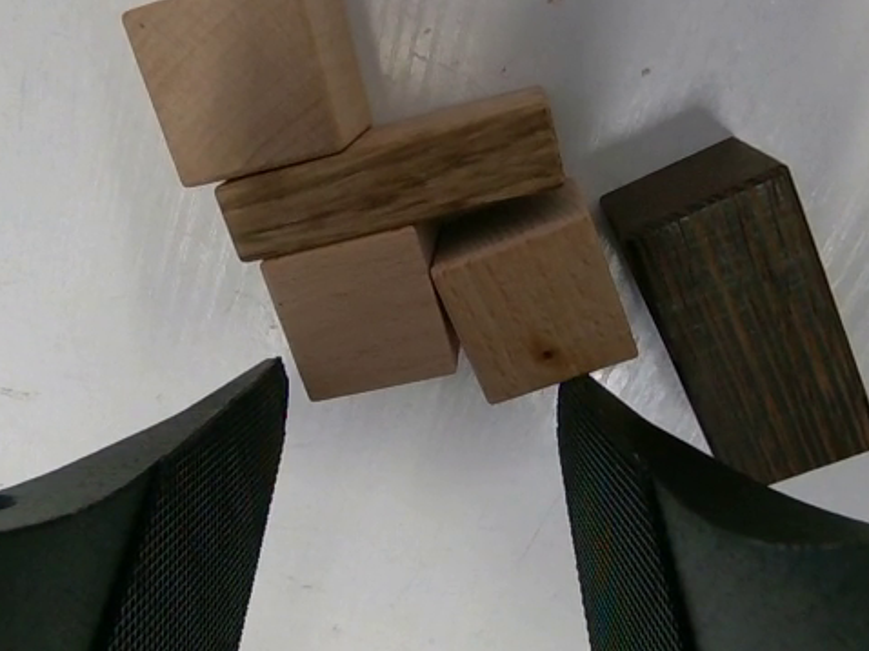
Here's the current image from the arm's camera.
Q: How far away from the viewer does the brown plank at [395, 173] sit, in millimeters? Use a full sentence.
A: The estimated depth of the brown plank at [395, 173] from the camera is 120 millimeters.
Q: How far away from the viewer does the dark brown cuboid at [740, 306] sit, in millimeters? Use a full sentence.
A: The estimated depth of the dark brown cuboid at [740, 306] from the camera is 123 millimeters.
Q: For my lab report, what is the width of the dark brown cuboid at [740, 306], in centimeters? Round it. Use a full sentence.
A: The real width of the dark brown cuboid at [740, 306] is roughly 3 centimeters.
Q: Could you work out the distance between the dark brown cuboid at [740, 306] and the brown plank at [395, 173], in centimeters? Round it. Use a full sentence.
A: The brown plank at [395, 173] lies at a distance from the dark brown cuboid at [740, 306] of about 6 centimeters.
